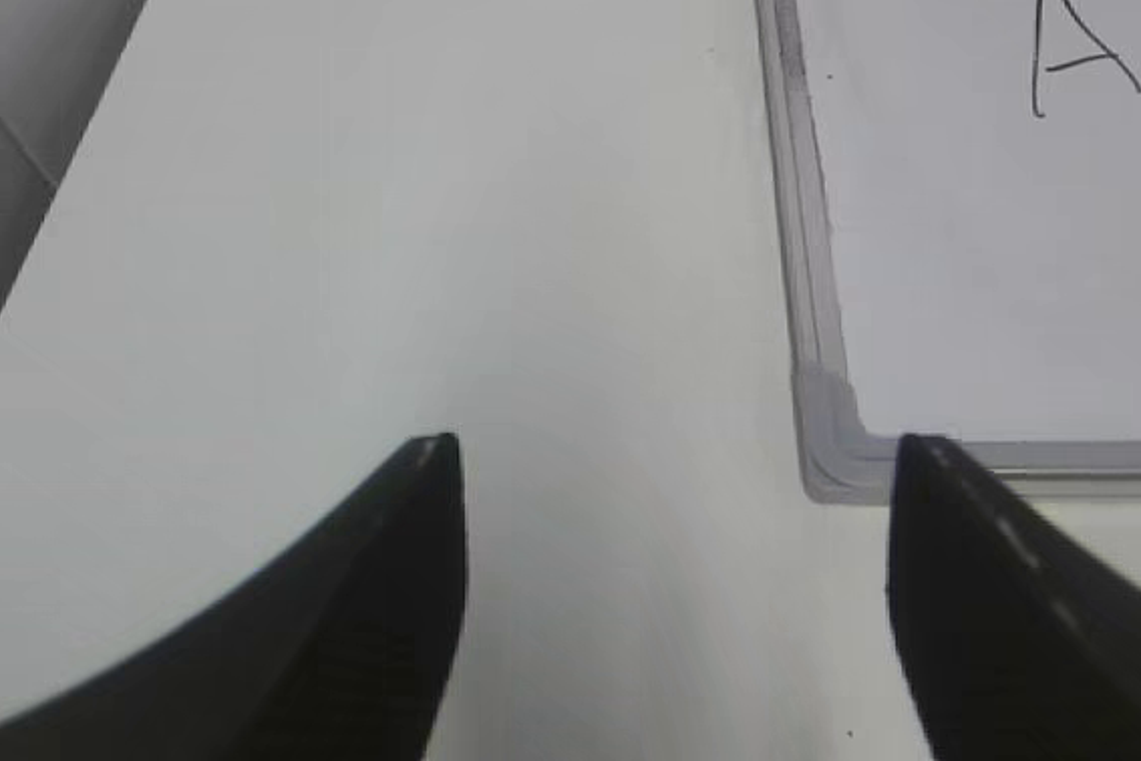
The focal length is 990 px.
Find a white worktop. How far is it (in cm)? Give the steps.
Pixel: (437, 158)
Opposite edges: (23, 277), (777, 277)
Size in pixels = 777 - 23 = 754 px
Actual size: about 31.6 cm
Depth = focal length * actual size / size in pixels = 990 * 31.6 / 754 = 41.5 cm
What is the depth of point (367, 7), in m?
0.520
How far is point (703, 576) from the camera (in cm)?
33.7
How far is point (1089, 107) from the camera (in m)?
0.458
